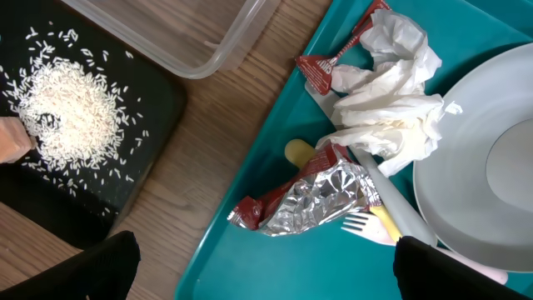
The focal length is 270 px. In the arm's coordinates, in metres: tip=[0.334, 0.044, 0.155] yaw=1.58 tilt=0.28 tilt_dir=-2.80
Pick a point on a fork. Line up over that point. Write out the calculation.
Fork: pixel (361, 225)
Going straight down, the gripper lands at: (283, 156)
Gap right in the image ≈ 0.073 m
Gap up in the image ≈ -0.063 m
Image right, in the arm's axes = (cos(yaw), sin(yaw)) = (cos(1.58), sin(1.58)) = (-0.009, 1.000)
Image up, in the arm's axes = (-sin(yaw), cos(yaw)) = (-1.000, -0.009)
Move = gap right × image right + gap up × image up = 0.073 × (-0.009, 1.000) + (-0.063) × (-1.000, -0.009) = (0.062, 0.074) m
Target = tip + move = (0.334, 0.044) + (0.062, 0.074) = (0.396, 0.118) m
Length of the move = √(0.062² + 0.074²) = 0.097 m
Lined up before the move (within 0.02 m)? 0.097 ≥ 0.02, so no
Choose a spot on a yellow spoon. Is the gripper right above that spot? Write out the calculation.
Yellow spoon: pixel (296, 152)
Going straight down, the gripper lands at: (283, 156)
Gap right in the image ≈ 0.012 m
Gap up in the image ≈ 0.005 m
Image right, in the arm's axes = (cos(yaw), sin(yaw)) = (cos(1.58), sin(1.58)) = (-0.009, 1.000)
Image up, in the arm's axes = (-sin(yaw), cos(yaw)) = (-1.000, -0.009)
Move = gap right × image right + gap up × image up = 0.012 × (-0.009, 1.000) + 0.005 × (-1.000, -0.009) = (-0.005, 0.012) m
Target = tip + move = (0.334, 0.044) + (-0.005, 0.012) = (0.329, 0.056) m
Length of the move = √((-0.005)² + 0.012²) = 0.013 m
Lined up (within 0.02 m)? 0.013 < 0.02, so yes
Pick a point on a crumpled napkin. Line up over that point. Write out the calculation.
Crumpled napkin: pixel (391, 108)
Going straight down, the gripper lands at: (283, 156)
Gap right in the image ≈ 0.073 m
Gap up in the image ≈ 0.045 m
Image right, in the arm's axes = (cos(yaw), sin(yaw)) = (cos(1.58), sin(1.58)) = (-0.009, 1.000)
Image up, in the arm's axes = (-sin(yaw), cos(yaw)) = (-1.000, -0.009)
Move = gap right × image right + gap up × image up = 0.073 × (-0.009, 1.000) + 0.045 × (-1.000, -0.009) = (-0.046, 0.073) m
Target = tip + move = (0.334, 0.044) + (-0.046, 0.073) = (0.288, 0.117) m
Length of the move = √((-0.046)² + 0.073²) = 0.086 m
Lined up before the move (within 0.02 m)? 0.086 ≥ 0.02, so no
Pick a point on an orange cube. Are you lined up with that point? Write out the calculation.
Orange cube: pixel (12, 137)
Going straight down, the gripper lands at: (283, 156)
Gap right in the image ≈ -0.258 m
Gap up in the image ≈ 0.014 m
Image right, in the arm's axes = (cos(yaw), sin(yaw)) = (cos(1.58), sin(1.58)) = (-0.009, 1.000)
Image up, in the arm's axes = (-sin(yaw), cos(yaw)) = (-1.000, -0.009)
Move = gap right × image right + gap up × image up = -0.258 × (-0.009, 1.000) + 0.014 × (-1.000, -0.009) = (-0.012, -0.258) m
Target = tip + move = (0.334, 0.044) + (-0.012, -0.258) = (0.322, -0.214) m
Length of the move = √((-0.012)² + (-0.258)²) = 0.258 m
Lined up (within 0.02 m)? 0.258 ≥ 0.02, so no
